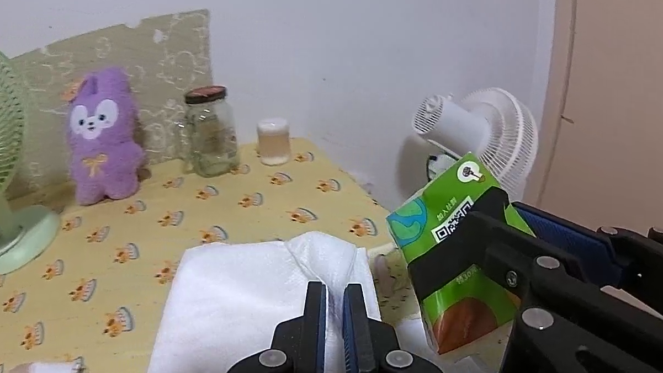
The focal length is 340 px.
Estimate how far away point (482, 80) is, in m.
0.857
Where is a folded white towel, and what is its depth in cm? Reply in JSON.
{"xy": [238, 304], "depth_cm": 12.6}
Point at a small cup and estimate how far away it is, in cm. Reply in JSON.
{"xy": [274, 142], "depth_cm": 56.2}
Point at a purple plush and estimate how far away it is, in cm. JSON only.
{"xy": [102, 144], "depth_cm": 44.2}
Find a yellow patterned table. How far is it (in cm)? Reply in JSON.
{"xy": [116, 260], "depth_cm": 35.6}
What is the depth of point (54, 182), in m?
0.505
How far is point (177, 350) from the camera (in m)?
0.113
